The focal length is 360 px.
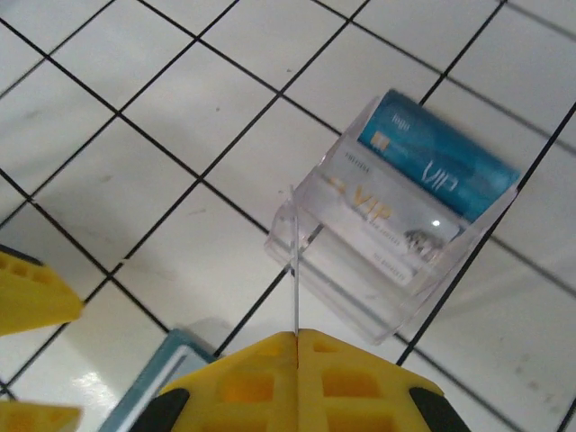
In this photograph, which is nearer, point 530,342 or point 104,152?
point 530,342

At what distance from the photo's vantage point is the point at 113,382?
243 mm

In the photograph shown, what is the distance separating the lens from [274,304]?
0.25m

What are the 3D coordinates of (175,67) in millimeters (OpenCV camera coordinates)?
(-101, -136, 316)

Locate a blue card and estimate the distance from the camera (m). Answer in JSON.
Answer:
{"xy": [441, 157], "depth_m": 0.211}

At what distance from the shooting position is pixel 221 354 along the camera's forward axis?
245 mm

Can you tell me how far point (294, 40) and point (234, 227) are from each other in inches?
7.07

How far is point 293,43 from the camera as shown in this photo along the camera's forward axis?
317 mm

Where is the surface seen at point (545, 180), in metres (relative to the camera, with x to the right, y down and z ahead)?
(0.197, -0.030, 0.269)

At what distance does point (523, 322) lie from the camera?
240 mm

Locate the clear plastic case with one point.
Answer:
(396, 225)

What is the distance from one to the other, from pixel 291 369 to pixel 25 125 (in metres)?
0.35

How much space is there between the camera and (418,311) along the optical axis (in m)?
0.24

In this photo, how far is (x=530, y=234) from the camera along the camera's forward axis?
0.845ft

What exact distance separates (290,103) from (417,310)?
19.0cm

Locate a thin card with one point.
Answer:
(294,261)

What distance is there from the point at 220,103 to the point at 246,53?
5.6cm

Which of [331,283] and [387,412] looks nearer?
[387,412]

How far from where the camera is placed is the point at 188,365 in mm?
235

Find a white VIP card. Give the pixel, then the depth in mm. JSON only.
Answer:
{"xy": [378, 216], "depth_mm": 224}

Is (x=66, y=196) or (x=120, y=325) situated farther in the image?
(x=66, y=196)
